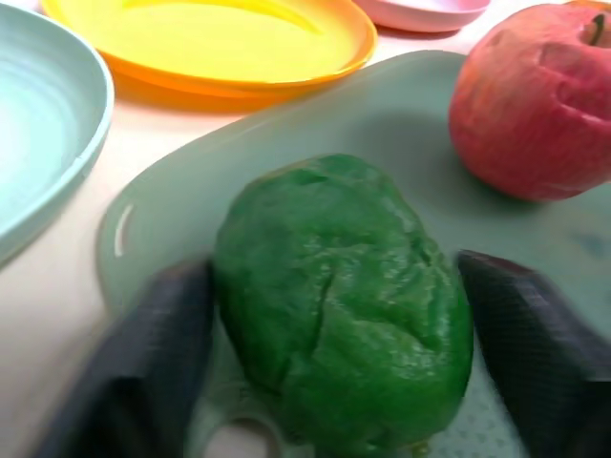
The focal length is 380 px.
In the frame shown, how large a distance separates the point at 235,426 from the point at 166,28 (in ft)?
0.795

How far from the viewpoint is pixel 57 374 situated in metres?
0.099

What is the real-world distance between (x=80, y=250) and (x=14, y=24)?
121 millimetres

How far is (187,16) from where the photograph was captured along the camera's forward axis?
0.843ft

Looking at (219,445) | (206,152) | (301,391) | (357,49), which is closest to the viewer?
(301,391)

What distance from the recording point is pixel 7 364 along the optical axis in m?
0.100

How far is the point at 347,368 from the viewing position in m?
0.065

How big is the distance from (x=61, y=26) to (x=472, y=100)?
17.5cm

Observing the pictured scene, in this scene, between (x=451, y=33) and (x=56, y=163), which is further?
(x=451, y=33)

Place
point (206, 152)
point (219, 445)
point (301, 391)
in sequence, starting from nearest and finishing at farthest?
point (301, 391) < point (219, 445) < point (206, 152)

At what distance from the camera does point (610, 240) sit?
0.559ft

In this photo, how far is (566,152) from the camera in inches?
5.27

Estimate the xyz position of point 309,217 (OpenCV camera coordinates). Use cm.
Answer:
(0.1, -0.3, 7.6)

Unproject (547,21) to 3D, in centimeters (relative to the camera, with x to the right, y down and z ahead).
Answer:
(9.0, -7.9, 13.9)

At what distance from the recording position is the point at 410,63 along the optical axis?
27.5cm

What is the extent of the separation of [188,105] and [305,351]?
0.161 m

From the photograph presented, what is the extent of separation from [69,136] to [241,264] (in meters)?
0.119

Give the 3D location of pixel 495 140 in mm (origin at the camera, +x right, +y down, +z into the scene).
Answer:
(72, -35, 143)

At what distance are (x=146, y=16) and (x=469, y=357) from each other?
275 millimetres

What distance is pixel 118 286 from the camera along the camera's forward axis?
0.382 ft

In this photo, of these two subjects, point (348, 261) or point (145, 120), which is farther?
point (145, 120)

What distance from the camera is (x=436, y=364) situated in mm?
67

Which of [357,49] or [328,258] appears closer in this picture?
[328,258]
